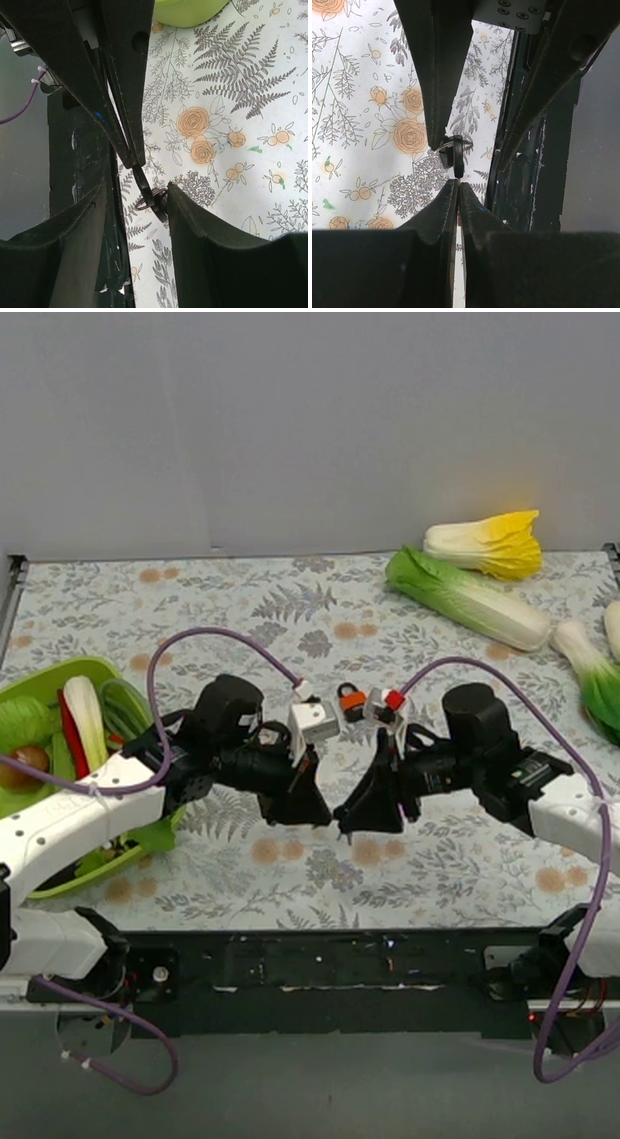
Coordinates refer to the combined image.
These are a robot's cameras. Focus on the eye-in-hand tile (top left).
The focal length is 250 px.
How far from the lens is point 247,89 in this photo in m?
0.29

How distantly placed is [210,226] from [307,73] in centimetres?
25.0

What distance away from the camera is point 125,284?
0.950ft

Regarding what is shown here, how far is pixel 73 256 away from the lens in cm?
7.4

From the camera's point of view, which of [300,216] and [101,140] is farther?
[101,140]

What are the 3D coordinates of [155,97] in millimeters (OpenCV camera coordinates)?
(2, -77, 346)

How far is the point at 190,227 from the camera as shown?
85mm

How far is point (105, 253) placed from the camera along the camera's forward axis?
1.031 feet

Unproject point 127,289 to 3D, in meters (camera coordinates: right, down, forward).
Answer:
(-0.031, 0.157, 0.286)

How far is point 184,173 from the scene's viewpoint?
295 mm

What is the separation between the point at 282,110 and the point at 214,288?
247 mm

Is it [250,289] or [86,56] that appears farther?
[86,56]

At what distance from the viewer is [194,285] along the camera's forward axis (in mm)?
77

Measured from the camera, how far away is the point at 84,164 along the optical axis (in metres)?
0.37

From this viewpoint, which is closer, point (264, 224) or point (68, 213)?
point (68, 213)

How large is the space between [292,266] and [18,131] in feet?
1.75

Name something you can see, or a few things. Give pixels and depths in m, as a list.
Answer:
- key (147,190): 0.143 m

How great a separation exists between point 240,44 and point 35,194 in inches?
14.67
